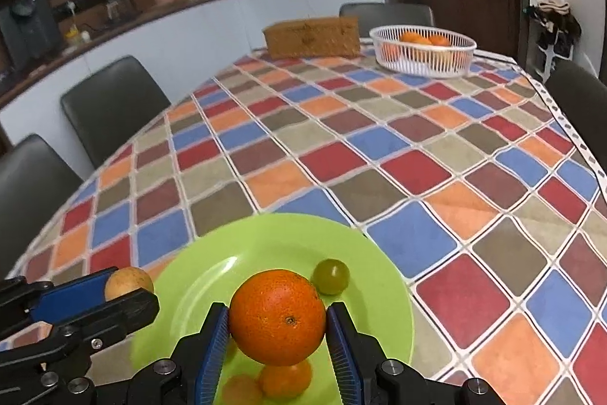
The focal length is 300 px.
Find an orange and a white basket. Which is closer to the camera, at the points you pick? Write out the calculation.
Orange: pixel (277, 310), depth: about 11.1 cm
White basket: pixel (414, 59), depth: about 54.0 cm
Comparison: 11.1 < 54.0
Closer to the camera: orange
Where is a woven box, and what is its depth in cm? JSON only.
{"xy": [331, 35], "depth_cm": 65.4}
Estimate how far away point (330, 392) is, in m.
0.179
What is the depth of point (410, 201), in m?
0.294
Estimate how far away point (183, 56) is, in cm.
123.5
